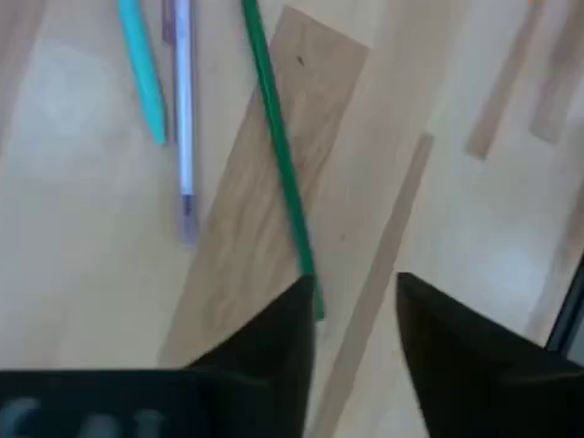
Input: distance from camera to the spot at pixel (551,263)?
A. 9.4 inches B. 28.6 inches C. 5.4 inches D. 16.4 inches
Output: A
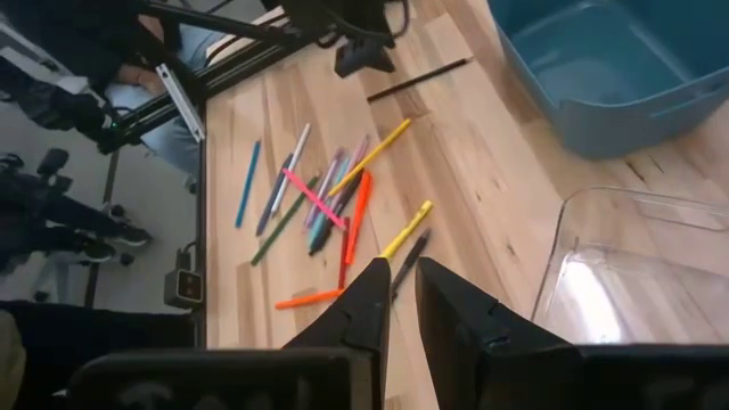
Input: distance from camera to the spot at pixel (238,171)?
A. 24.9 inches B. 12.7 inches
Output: A
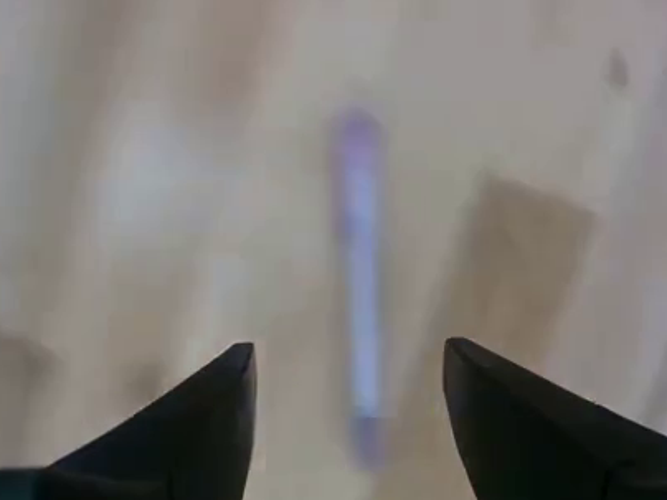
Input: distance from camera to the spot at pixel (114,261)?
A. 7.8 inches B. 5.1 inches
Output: A
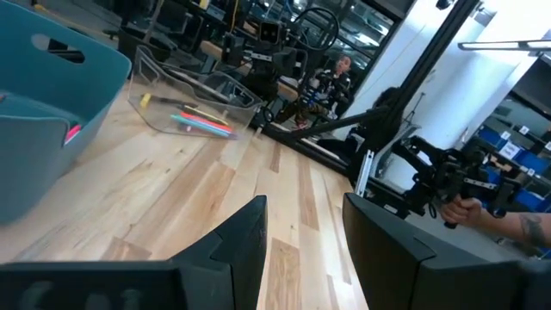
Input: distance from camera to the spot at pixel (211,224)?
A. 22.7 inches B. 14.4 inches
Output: B
